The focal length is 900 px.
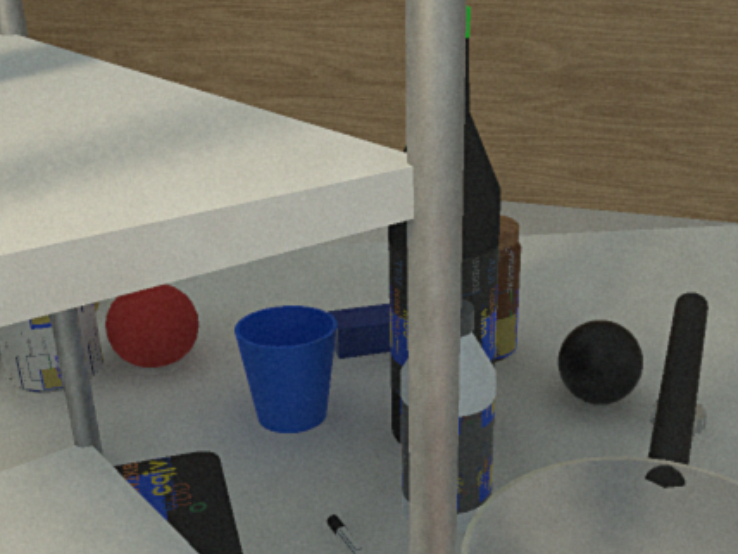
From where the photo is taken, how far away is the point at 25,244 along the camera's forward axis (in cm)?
20.7

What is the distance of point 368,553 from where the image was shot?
54.0 centimetres

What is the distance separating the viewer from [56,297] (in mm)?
210

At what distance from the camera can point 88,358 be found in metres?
0.748

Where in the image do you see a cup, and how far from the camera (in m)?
(292, 370), 0.643 m

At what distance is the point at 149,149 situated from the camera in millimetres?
286

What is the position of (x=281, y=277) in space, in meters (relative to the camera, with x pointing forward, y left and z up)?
(0.962, 0.090, -0.001)

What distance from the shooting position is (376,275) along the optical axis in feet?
3.154

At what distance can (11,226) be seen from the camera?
0.218 metres

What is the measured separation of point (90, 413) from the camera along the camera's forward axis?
2.061ft
